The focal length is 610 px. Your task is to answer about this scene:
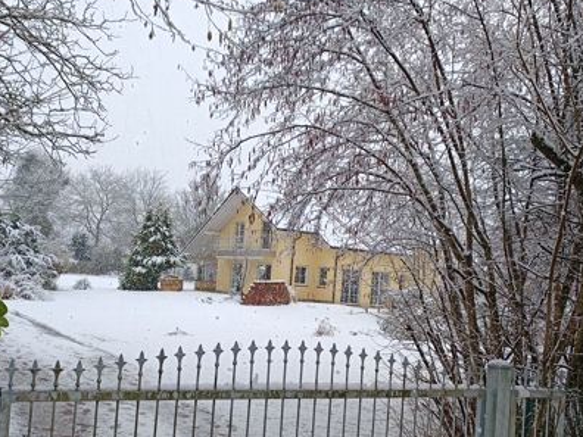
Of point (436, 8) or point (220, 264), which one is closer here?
point (436, 8)

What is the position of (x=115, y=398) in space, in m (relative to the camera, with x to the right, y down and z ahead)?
(-1.02, 1.04, 3.41)

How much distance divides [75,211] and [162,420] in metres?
53.4

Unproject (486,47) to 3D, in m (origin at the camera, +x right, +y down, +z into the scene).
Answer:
(1.84, -1.60, 6.07)

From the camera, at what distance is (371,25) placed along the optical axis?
6233 millimetres

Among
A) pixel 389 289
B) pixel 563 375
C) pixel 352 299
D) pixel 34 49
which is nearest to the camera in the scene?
pixel 34 49

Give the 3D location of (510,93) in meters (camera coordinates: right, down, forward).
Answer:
(1.82, -1.04, 5.34)

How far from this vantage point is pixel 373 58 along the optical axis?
6779 millimetres

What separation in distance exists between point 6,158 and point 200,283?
36.6 m

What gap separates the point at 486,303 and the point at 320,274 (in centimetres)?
3166

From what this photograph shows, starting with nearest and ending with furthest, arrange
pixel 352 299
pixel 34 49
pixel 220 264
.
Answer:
pixel 34 49 → pixel 352 299 → pixel 220 264

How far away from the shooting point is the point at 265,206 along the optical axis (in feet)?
25.4

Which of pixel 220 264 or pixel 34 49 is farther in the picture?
pixel 220 264

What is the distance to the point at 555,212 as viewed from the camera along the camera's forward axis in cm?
598

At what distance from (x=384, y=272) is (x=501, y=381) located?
480 cm

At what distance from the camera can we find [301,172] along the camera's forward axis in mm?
7245

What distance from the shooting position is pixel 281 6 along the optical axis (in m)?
4.41

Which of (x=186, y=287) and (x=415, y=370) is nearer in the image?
(x=415, y=370)

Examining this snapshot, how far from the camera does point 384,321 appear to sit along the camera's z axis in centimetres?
809

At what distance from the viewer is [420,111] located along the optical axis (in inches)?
243

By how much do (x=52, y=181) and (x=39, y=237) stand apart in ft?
75.5

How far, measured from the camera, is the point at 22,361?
1043cm

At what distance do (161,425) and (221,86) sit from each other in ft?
13.7
